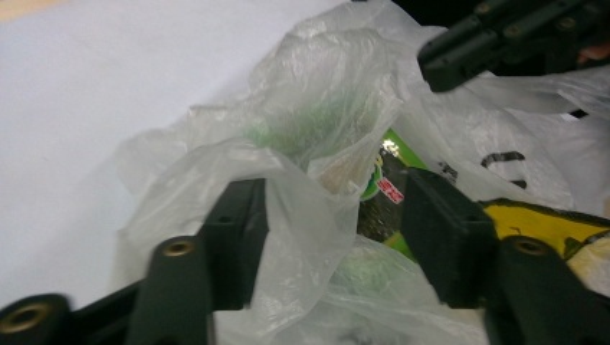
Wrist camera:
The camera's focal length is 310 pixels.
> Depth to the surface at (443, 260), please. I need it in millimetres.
The surface at (443, 260) sits about 73 mm away.
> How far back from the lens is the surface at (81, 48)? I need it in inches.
Looks like 10.0 in.
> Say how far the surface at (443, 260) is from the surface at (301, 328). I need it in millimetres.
Around 116 mm.
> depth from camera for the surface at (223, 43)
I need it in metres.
That's 0.295 m.
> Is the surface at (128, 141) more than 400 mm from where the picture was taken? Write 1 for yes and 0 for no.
0
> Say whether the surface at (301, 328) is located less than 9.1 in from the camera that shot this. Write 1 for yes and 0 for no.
1
